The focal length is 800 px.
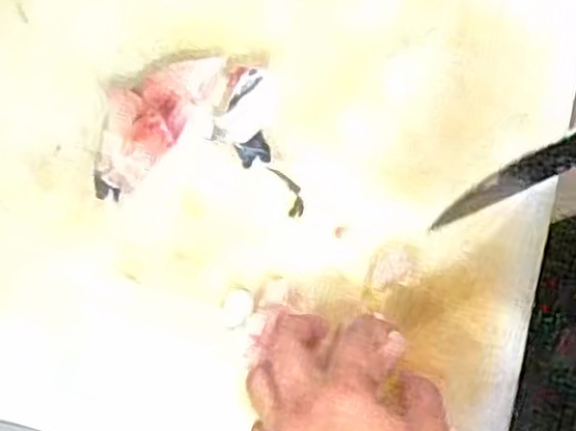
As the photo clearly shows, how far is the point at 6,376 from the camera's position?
0.506 metres

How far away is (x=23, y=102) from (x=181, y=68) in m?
0.117

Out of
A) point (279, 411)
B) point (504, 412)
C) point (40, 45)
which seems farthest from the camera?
point (40, 45)

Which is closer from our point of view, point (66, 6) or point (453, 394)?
point (453, 394)

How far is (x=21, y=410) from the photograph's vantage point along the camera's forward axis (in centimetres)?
49.5

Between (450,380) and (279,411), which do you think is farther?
(450,380)

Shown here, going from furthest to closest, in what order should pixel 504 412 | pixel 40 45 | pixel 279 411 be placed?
pixel 40 45, pixel 504 412, pixel 279 411

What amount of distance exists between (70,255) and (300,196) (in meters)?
0.156

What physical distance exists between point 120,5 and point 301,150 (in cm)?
17.0

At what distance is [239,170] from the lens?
54.8 centimetres

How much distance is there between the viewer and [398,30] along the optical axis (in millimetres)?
571

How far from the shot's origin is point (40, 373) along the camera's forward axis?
504 millimetres

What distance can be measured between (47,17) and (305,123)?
8.00 inches

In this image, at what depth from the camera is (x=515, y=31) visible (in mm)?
566

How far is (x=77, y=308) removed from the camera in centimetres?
51.8

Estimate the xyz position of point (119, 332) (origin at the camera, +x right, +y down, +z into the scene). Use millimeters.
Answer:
(-105, 73, 506)

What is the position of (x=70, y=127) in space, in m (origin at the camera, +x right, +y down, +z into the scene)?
(-0.150, -0.061, 0.560)

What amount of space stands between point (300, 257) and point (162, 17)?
20.1 centimetres

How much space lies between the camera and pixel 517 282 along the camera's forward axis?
1.708 ft

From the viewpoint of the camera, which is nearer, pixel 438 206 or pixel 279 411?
pixel 279 411

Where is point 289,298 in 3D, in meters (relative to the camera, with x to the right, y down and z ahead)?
(0.001, 0.054, 0.520)

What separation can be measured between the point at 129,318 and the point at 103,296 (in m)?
0.024

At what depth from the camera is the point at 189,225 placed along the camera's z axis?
541mm
